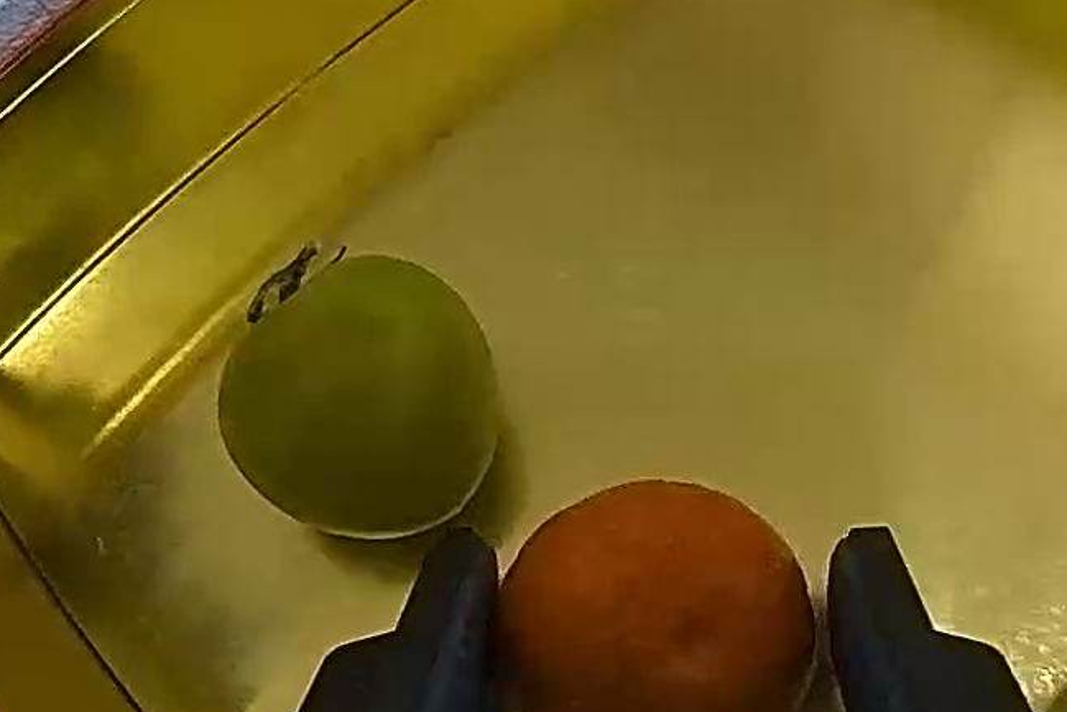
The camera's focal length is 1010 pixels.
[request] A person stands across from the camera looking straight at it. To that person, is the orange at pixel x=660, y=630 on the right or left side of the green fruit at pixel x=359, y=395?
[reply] left
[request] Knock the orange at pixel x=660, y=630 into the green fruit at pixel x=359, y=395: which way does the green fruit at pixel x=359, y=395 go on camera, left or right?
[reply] left
